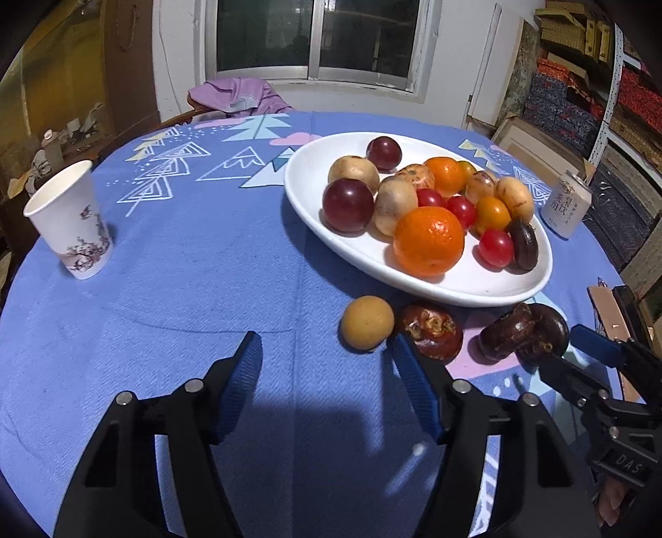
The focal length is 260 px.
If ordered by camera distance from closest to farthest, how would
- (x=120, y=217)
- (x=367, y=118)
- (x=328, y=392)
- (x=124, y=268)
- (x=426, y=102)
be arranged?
(x=328, y=392) → (x=124, y=268) → (x=120, y=217) → (x=367, y=118) → (x=426, y=102)

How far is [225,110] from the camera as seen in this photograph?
778 millimetres

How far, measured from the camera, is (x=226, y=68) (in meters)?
0.94

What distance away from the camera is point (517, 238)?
0.515 ft

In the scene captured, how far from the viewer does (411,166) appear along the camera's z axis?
0.21 m

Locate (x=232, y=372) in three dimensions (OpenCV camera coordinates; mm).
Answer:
(-35, 37, 84)

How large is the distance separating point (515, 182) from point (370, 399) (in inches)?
8.29

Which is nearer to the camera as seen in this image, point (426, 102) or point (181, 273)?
point (181, 273)

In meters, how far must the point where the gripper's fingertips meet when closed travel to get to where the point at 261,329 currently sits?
0.04

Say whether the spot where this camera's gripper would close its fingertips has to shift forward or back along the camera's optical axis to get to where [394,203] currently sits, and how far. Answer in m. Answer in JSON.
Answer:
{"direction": "forward", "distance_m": 0.030}

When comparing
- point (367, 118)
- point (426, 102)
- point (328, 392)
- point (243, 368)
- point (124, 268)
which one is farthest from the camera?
point (426, 102)

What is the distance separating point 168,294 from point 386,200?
16.0cm

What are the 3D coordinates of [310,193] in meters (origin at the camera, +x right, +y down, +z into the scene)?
(-0.013, -0.065, 0.203)

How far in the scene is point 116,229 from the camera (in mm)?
186

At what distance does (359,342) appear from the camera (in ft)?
0.41

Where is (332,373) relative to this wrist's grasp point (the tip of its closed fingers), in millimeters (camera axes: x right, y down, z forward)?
(3, 18, -5)

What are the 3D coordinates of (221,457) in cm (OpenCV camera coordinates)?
(-5.0, 8.7, 8.9)

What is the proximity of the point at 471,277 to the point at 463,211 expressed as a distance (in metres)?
0.06

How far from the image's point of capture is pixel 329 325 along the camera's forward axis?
144 mm

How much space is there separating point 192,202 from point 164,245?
62 millimetres

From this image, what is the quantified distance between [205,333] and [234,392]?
64 millimetres

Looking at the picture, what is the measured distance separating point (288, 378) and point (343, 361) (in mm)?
30

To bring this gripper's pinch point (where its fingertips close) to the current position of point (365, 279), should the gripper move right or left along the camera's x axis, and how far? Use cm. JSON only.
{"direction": "right", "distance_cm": 2.6}

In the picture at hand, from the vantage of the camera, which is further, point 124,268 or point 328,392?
point 124,268

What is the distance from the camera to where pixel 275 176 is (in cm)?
25.5

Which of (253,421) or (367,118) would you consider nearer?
(253,421)

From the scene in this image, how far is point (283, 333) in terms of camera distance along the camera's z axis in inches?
5.45
